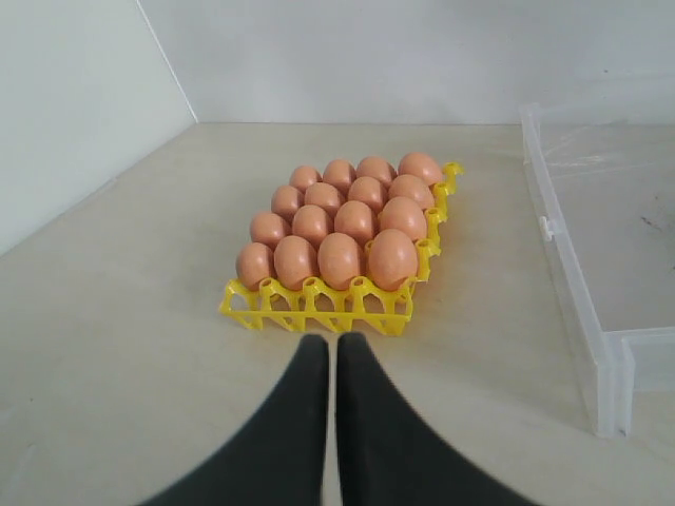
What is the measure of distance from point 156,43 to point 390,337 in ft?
2.687

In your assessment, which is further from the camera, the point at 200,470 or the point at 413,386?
the point at 413,386

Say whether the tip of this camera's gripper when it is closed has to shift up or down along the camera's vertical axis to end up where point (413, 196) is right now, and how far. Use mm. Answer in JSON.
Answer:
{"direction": "up", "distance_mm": 67}

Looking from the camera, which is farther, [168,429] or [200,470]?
[168,429]

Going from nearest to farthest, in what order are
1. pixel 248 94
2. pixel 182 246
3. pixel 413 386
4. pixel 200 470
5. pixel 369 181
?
pixel 200 470
pixel 413 386
pixel 369 181
pixel 182 246
pixel 248 94

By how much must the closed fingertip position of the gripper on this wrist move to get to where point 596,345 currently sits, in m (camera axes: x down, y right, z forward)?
(0.035, 0.152, 0.185)

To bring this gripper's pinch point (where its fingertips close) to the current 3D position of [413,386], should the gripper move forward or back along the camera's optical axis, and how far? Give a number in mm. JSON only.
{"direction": "forward", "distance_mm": 284}

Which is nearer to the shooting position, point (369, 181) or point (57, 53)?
point (369, 181)

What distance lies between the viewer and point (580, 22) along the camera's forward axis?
1.866 feet

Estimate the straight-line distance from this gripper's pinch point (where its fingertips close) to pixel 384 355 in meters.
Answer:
0.330

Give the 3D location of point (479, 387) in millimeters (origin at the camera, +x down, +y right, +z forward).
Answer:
(116, 106, 386)

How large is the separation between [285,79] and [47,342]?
531mm

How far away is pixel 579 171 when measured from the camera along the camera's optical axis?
567 millimetres

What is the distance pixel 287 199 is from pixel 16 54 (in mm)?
562

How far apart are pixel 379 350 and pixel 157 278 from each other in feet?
1.113

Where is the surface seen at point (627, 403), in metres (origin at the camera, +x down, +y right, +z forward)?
(0.102, 0.172, 0.311)

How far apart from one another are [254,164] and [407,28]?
32.8 cm

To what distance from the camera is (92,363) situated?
1.817 ft

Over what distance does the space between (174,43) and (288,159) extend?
360 millimetres

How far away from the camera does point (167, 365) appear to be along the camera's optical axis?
1.689 ft

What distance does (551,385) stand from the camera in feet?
1.217

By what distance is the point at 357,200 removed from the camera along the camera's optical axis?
54.5cm

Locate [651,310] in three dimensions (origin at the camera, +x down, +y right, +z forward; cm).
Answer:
(6.0, 23.7, 39.4)

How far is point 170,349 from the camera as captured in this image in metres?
0.533

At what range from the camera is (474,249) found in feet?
1.698

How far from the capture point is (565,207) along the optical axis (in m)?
0.524

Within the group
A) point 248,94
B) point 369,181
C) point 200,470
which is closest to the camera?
point 200,470
